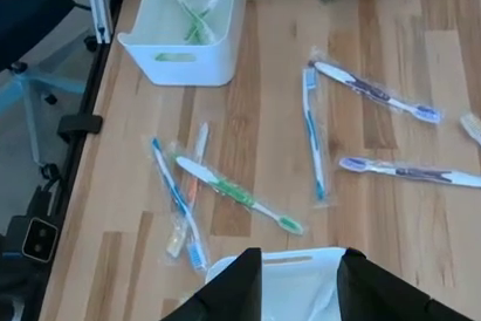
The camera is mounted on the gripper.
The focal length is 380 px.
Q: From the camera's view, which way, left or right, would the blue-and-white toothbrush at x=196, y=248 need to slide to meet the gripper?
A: right
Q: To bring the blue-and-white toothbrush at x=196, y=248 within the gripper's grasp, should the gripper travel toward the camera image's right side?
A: no
